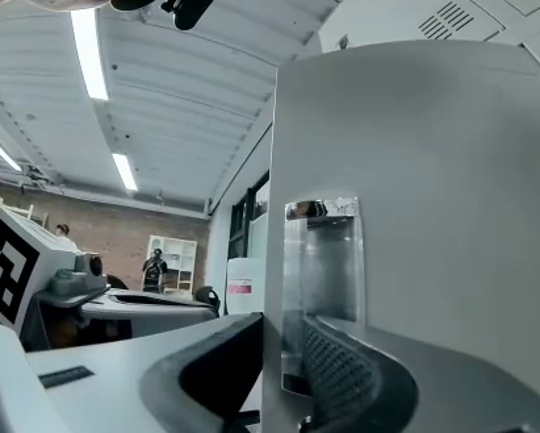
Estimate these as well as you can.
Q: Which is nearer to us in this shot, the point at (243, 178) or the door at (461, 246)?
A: door at (461, 246)
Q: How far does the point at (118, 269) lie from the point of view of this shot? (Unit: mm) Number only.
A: 3577
